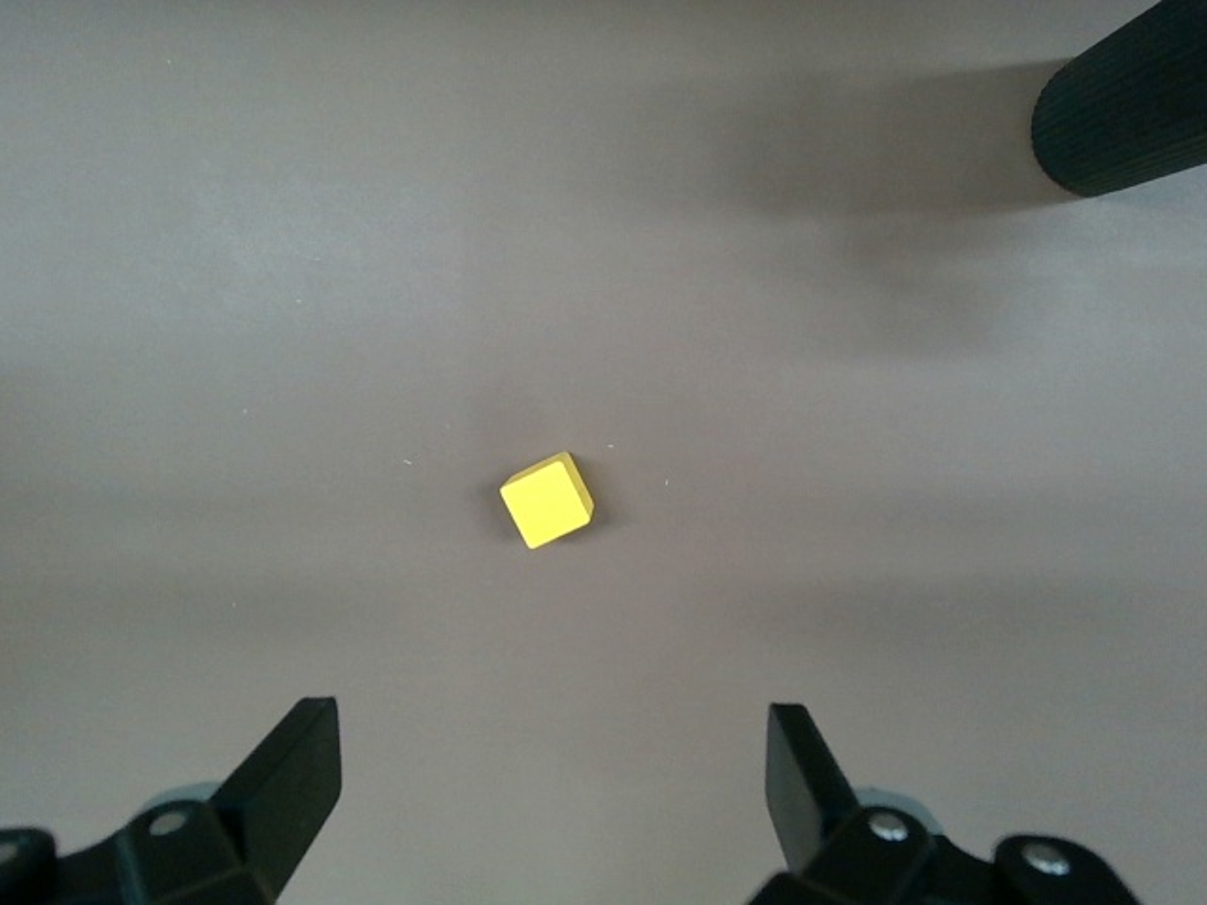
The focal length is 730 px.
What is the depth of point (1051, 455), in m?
0.54
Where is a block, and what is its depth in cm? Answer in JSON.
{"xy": [545, 502], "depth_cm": 51.1}
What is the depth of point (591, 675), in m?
0.58
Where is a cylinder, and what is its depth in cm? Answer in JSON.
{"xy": [1121, 114], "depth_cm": 41.4}
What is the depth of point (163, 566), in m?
0.58
